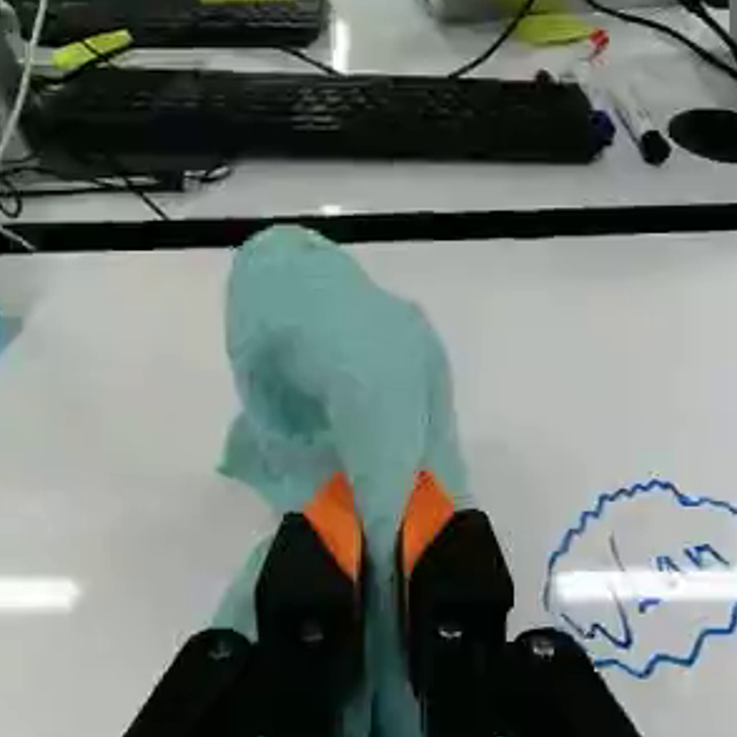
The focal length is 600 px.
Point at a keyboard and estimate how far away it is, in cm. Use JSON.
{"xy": [216, 114], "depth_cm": 45.4}
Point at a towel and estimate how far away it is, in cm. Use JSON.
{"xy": [339, 364], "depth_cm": 15.1}
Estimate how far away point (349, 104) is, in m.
0.473
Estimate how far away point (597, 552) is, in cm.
26.8
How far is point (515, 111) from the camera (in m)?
0.473
